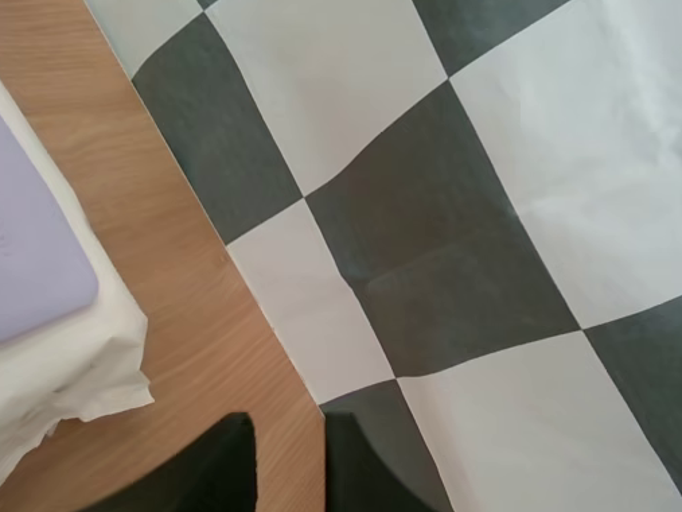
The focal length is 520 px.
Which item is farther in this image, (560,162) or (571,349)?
(571,349)

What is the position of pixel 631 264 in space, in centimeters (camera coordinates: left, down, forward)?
(-15.2, 0.5, 26.8)

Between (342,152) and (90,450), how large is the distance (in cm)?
24.2

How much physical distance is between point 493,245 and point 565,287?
46 millimetres

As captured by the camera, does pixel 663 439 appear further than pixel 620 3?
Yes

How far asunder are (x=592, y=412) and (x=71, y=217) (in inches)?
12.25

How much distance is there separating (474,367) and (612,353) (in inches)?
3.41

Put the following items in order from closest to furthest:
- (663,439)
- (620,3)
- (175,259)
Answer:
(620,3), (663,439), (175,259)

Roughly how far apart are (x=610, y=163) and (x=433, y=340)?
0.515 feet

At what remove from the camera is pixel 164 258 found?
1.268 feet

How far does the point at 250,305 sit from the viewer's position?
43.3 cm

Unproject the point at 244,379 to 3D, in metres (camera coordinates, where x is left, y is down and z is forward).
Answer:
(0.074, 0.095, 0.396)

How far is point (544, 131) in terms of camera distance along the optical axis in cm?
27.0

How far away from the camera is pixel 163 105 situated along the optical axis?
1.407 ft

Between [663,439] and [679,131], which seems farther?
[663,439]

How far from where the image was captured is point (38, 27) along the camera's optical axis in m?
0.384

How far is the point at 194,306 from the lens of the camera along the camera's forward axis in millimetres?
389

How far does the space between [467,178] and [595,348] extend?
12.1 cm

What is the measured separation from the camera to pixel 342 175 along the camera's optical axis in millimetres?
370

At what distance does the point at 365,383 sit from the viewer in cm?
41.8

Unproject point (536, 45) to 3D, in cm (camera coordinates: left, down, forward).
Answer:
(-9.7, -10.5, 26.3)

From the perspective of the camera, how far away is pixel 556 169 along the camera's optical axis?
0.272 meters

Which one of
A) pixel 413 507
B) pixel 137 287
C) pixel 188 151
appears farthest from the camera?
pixel 188 151
